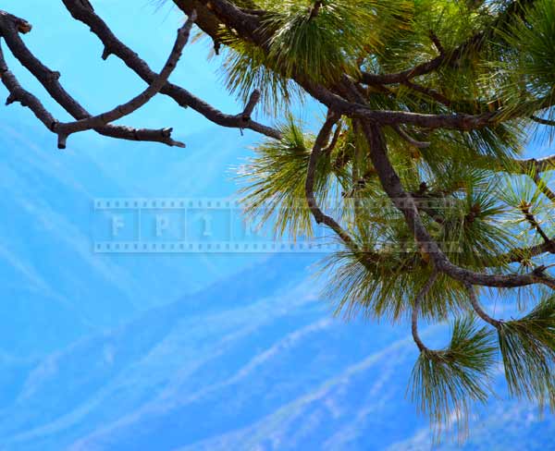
What's the 3D distance the twig at (417, 310) to the spot at (451, 55)?
[A] 0.32 m
[B] 0.67 m
[C] 0.15 m
[D] 0.07 m
B
In this picture, how far from the camera is the thin forked branch at (137, 99)?
[A] 2.49 m
[B] 4.75 m
A
Which is closest to the camera between the spot at (364, 226) and the twig at (417, 310)?
[A] the twig at (417, 310)
[B] the spot at (364, 226)
A
Report the depth value at the spot at (518, 246).
[A] 6.82 m
[B] 3.19 m
B
If you measured straight from the thin forked branch at (137, 99) to the pine tree branch at (312, 176) with a ruler, what would you get?
[A] 0.80 m
[B] 0.31 m
[C] 0.50 m
A
At what distance from the camera does the pine tree branch at (312, 176) appear?
[A] 2.16 m
[B] 3.19 m
[C] 4.71 m
[D] 6.96 m
B
So how far is the spot at (364, 226) from the spot at (518, 246)?
[A] 0.82 m
[B] 1.59 m
[C] 0.43 m
[D] 0.22 m
C
From the camera, how far is the spot at (4, 36)?
[A] 0.76 m
[B] 0.38 m
[C] 1.52 m
[D] 3.02 m
D
